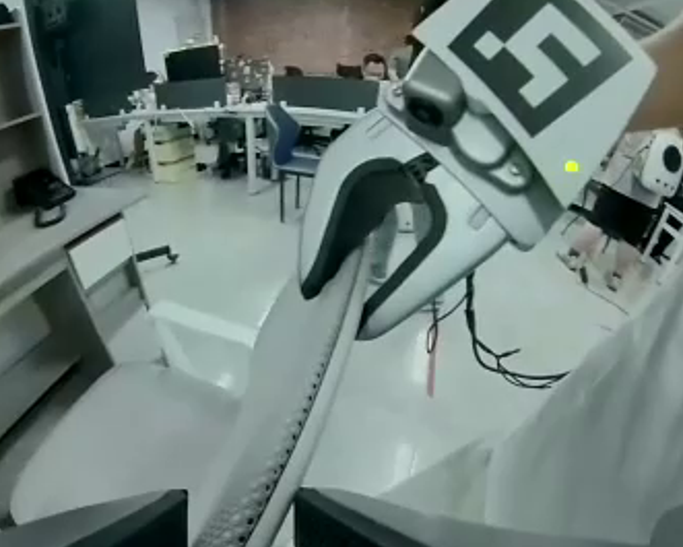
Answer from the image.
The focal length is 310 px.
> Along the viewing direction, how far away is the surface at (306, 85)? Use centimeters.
around 233.7 cm
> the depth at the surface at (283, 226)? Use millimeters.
around 2396 mm
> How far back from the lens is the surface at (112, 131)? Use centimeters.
around 345.5 cm
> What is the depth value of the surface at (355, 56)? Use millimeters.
around 4978 mm
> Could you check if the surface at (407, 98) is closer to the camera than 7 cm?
no
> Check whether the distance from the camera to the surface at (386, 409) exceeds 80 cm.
yes
